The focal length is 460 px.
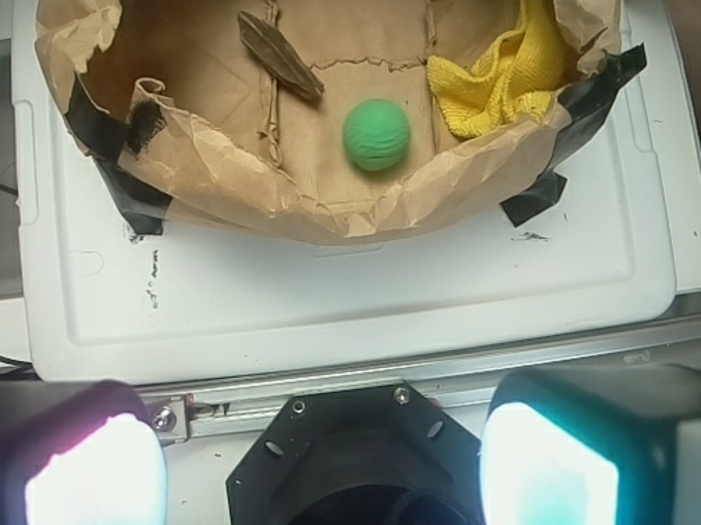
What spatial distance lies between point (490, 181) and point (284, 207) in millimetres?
79

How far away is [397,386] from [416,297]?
0.177ft

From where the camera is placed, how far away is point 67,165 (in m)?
0.277

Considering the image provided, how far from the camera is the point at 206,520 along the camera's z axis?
10.95 inches

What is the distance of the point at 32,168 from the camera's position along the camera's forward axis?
0.905ft

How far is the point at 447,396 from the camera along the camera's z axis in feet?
0.930

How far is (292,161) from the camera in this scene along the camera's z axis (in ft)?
0.917

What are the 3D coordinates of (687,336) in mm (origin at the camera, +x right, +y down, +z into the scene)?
(212, 47, 293)

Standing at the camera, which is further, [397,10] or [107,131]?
[397,10]

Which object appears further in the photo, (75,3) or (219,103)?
(219,103)

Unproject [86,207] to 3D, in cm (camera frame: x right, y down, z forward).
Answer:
(-16.9, -3.5, 27.7)

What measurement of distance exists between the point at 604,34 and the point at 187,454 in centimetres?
31.1

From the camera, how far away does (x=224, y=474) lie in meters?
0.278

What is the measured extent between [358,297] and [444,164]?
0.133 m

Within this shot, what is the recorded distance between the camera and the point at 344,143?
282mm

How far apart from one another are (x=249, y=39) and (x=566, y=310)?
25.3 cm

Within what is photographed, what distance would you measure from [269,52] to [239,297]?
0.151 meters

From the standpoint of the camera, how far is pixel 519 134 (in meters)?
0.169

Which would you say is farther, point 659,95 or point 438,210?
point 659,95

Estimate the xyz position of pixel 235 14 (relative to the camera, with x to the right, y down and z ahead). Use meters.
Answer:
(-0.072, -0.159, 0.279)

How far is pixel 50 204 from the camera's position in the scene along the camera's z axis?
0.905ft
